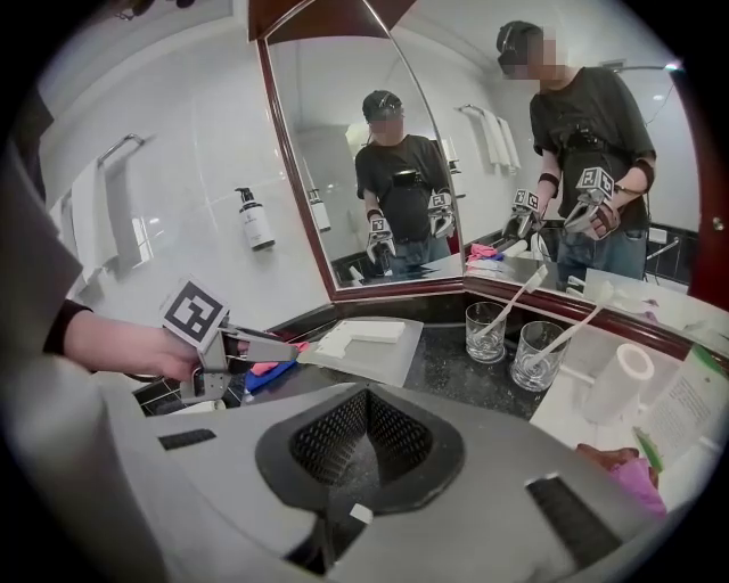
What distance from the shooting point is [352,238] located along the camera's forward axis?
0.44 m

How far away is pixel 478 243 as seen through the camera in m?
0.82

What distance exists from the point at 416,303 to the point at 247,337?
0.38m

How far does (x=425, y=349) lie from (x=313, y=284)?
36.6cm

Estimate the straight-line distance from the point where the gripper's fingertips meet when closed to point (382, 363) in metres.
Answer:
0.24

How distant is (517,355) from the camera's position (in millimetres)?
228

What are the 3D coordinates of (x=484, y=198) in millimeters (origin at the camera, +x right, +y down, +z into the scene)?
(662, -542, 778)

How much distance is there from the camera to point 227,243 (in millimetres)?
386

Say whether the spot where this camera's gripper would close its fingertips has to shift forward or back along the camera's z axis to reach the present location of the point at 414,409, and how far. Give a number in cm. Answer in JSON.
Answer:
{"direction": "back", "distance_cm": 3.1}

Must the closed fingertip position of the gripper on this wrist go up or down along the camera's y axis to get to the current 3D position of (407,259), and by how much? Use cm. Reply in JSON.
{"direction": "up", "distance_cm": 14.0}

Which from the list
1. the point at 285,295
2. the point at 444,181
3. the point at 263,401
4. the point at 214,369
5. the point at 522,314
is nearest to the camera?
the point at 214,369

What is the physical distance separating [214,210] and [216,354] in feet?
1.43

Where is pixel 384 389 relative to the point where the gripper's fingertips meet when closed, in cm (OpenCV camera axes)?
(1.8, 0.5, -0.9)

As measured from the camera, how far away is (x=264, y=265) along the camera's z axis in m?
0.44

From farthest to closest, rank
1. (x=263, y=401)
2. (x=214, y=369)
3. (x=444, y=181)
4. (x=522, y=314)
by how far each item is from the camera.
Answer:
(x=263, y=401)
(x=444, y=181)
(x=522, y=314)
(x=214, y=369)

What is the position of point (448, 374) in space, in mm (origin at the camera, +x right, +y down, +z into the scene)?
(156, 152, 295)

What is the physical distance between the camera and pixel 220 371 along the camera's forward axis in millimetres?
156

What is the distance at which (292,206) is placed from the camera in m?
0.43

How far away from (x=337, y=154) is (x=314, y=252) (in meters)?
0.27

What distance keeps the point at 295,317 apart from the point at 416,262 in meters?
0.39

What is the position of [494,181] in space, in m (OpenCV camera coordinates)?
(0.785, -0.696, 0.792)

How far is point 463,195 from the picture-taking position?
24.35 inches

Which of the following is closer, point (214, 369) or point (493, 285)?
point (214, 369)

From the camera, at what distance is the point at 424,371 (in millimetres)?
319

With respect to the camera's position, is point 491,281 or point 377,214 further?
point 377,214

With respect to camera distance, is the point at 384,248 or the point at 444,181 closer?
the point at 444,181

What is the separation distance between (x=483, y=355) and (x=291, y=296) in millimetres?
518
